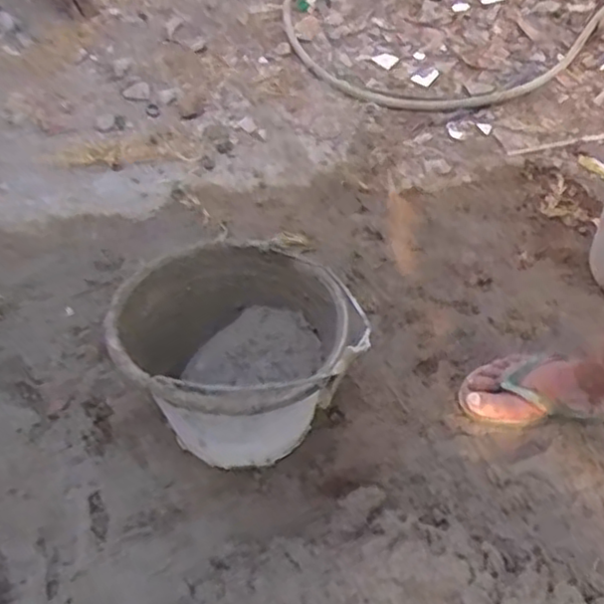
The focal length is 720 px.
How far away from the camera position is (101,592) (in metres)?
0.898

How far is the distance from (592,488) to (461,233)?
0.517 metres

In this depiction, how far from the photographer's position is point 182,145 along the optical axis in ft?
4.859

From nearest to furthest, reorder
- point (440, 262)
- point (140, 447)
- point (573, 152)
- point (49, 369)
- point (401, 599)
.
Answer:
1. point (401, 599)
2. point (140, 447)
3. point (49, 369)
4. point (440, 262)
5. point (573, 152)

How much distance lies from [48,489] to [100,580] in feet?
0.511

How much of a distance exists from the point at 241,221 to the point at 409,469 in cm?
56.7

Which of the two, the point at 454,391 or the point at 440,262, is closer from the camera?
the point at 454,391

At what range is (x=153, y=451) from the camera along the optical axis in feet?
3.314

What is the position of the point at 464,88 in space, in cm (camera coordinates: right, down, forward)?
(36.5, -48.1, 160.4)

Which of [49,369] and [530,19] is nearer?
[49,369]

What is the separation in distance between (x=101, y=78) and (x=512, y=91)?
938 millimetres

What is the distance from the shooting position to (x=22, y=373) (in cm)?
111.1

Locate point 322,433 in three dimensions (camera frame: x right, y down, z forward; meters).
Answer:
(0.030, 0.185, 1.014)

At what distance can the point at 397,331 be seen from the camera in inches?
44.29

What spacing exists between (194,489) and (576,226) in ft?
2.676

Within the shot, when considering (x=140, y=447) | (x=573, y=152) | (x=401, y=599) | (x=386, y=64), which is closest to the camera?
(x=401, y=599)

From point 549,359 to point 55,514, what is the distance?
0.710 m

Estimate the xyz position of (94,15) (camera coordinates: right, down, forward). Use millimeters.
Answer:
(-516, -712, 1787)

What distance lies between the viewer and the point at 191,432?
0.930 metres

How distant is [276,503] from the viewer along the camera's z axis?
935 mm

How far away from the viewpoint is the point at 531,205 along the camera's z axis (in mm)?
1327

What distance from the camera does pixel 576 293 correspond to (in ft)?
3.752

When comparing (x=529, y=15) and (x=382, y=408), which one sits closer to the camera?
(x=382, y=408)
